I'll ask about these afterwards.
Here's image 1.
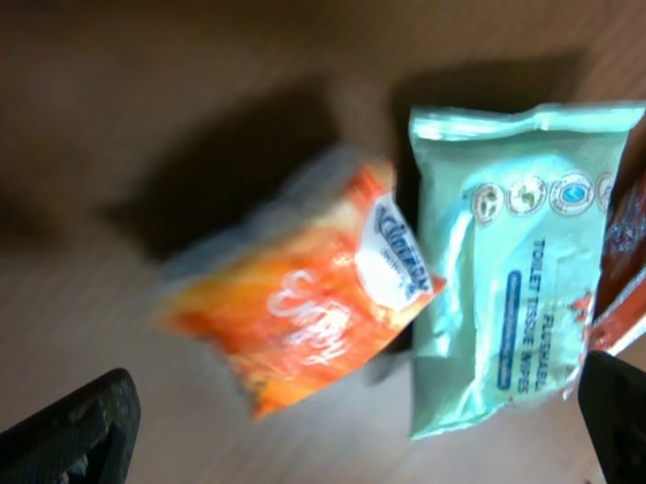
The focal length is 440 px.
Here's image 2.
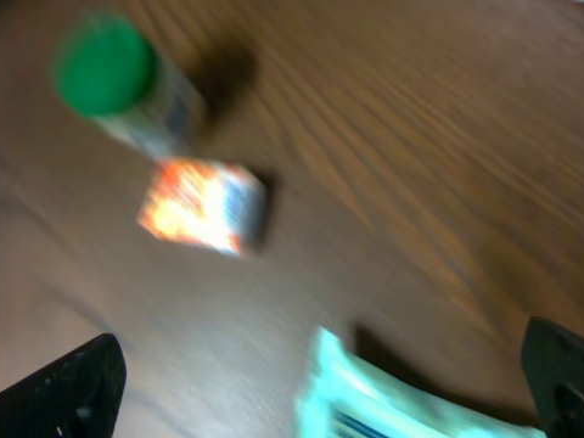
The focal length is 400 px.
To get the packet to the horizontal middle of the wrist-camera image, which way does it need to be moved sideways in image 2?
right
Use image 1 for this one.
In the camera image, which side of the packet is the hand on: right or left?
left
